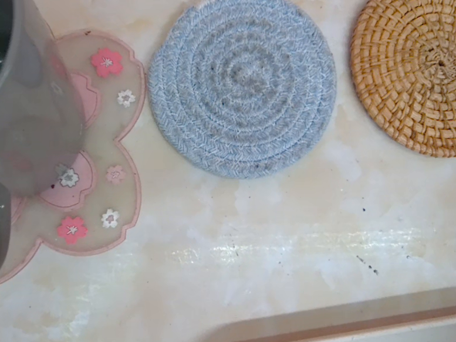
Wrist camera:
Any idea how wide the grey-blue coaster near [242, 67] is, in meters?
The grey-blue coaster near [242, 67]: about 0.108 m.
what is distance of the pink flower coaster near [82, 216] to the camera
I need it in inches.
The camera is 8.6 in from the pink flower coaster near [82, 216].
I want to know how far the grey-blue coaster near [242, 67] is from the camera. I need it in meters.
Maybe 0.227 m.
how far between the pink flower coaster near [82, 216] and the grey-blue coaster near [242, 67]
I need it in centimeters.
Close to 12.0 cm.
